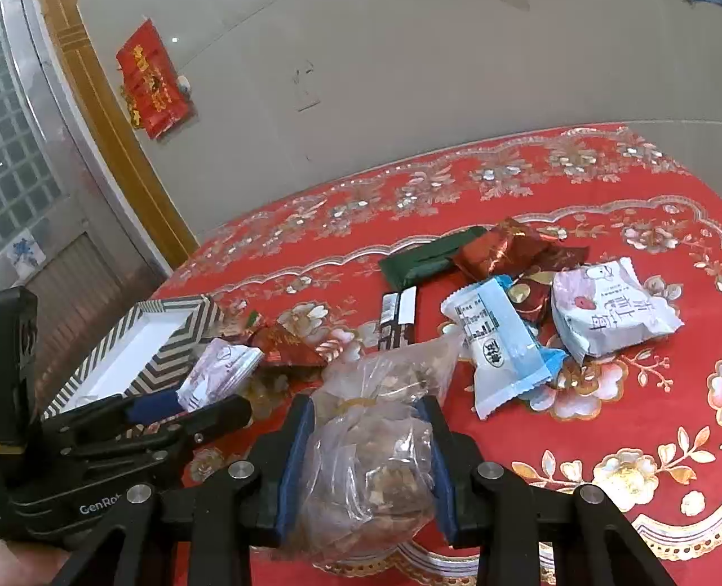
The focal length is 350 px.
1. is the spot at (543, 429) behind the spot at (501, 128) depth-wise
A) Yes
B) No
B) No
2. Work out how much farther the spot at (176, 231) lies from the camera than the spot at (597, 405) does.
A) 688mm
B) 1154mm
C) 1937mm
A) 688mm
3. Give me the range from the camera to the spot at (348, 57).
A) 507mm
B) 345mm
A) 507mm
